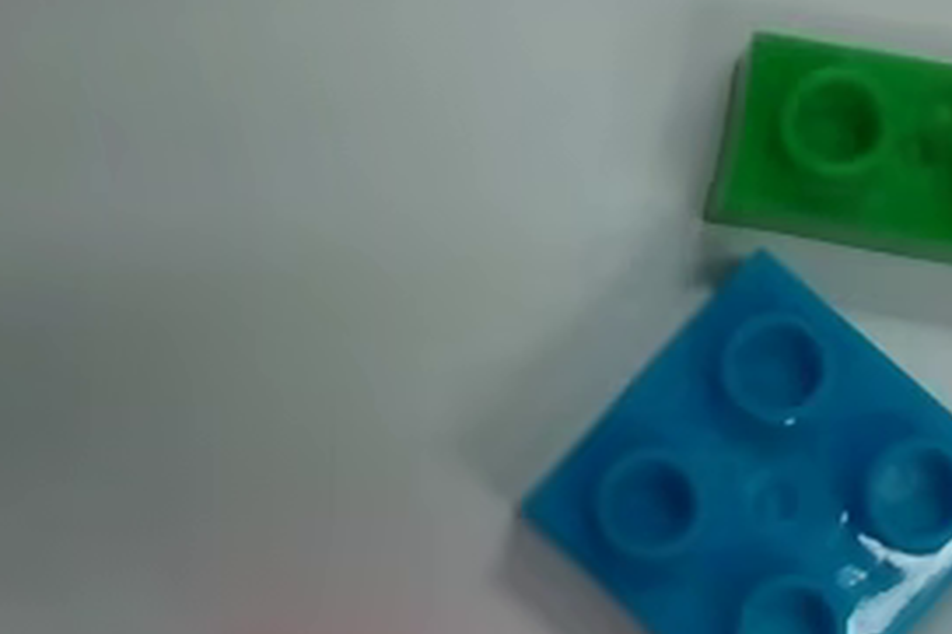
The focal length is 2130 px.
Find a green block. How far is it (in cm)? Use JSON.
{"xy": [869, 148], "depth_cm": 18.3}
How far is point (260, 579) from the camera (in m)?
0.191
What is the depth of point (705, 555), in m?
0.181
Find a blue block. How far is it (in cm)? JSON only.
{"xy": [775, 499], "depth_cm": 18.0}
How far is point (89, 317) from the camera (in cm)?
19.4
